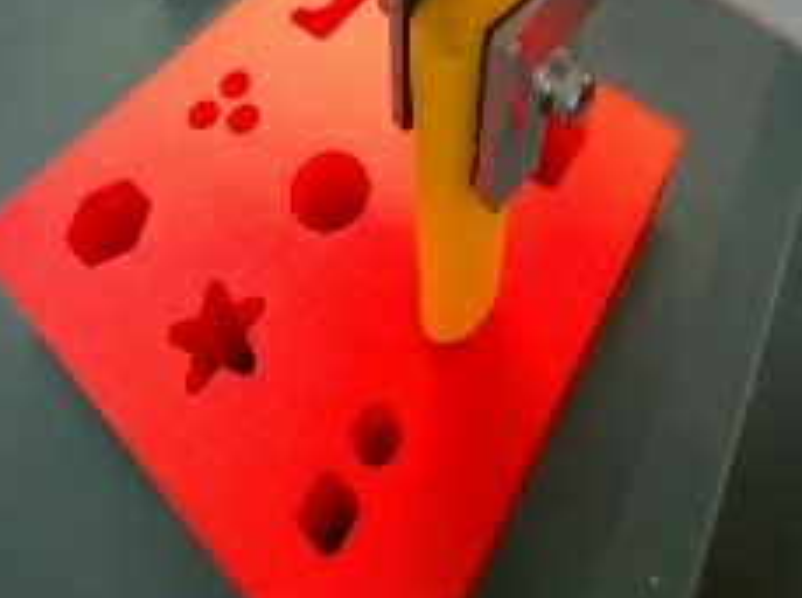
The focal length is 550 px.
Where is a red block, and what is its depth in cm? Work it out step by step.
Position in the image: (250, 333)
Endpoints: (68, 155), (546, 434)
Apparent size = √((546 − 68)² + (434 − 155)²) = 553 px
Physical size ≈ 23.2 cm
Depth = focal length × physical size / apparent size = 550 × 23.2 / 553 = 23.1 cm
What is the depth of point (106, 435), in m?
0.24
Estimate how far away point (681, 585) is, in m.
0.22
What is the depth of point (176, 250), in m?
0.23
